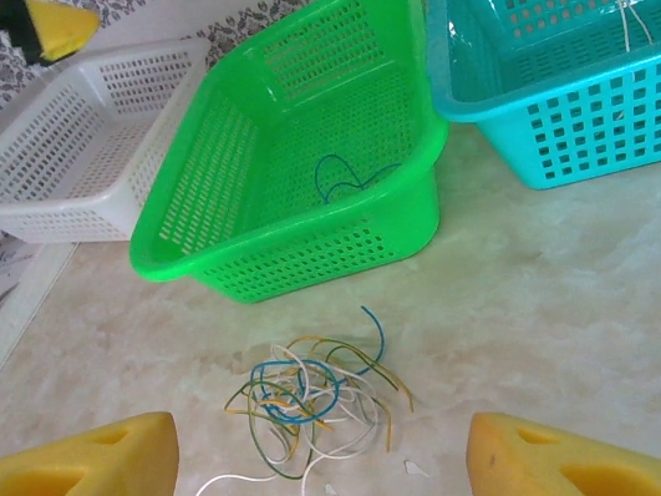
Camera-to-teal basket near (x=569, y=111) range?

27 cm

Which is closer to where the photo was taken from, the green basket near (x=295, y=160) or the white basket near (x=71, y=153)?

the green basket

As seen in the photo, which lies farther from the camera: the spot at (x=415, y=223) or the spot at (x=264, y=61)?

the spot at (x=264, y=61)

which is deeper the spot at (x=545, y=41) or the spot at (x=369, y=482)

the spot at (x=545, y=41)

